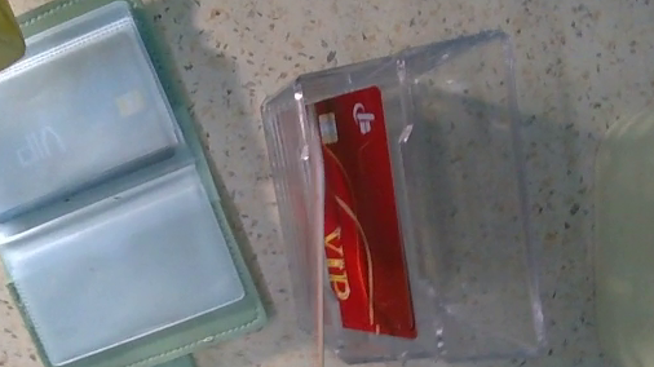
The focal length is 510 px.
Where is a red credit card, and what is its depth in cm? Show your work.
Location: (363, 243)
Edge pixels: (341, 96), (376, 333)
Size in pixels = sqrt((376 - 341)**2 + (333 - 96)**2) = 240 px
True size ~ 8.7 cm
Distance from the camera = focal length * true size / size in pixels = 510 * 8.7 / 240 = 18.5 cm
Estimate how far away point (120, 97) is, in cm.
20.6
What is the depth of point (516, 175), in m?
0.22
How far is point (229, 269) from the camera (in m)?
0.22
